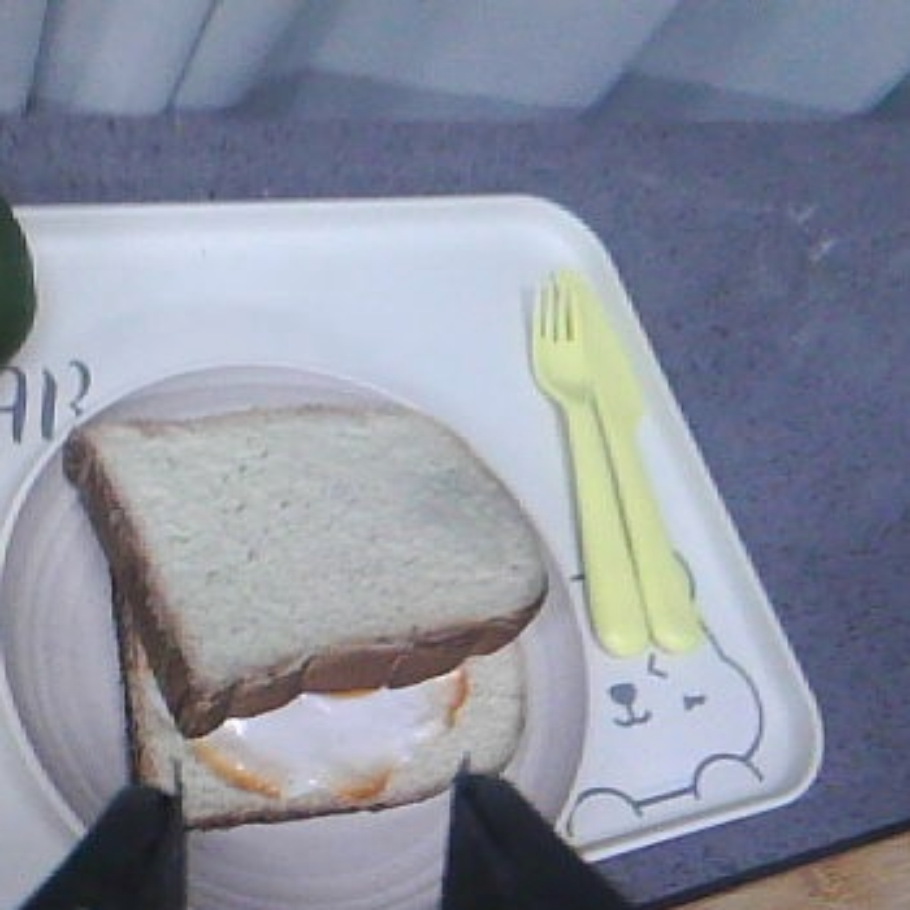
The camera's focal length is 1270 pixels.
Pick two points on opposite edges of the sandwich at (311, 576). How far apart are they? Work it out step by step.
Real size ≈ 13.3 cm
Opposite edges: (293, 408), (336, 811)
Size in pixels = √((336 - 293)² + (811 - 408)²) = 405 px
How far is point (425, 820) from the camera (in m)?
0.411
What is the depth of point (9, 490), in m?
0.410
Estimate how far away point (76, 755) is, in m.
0.380
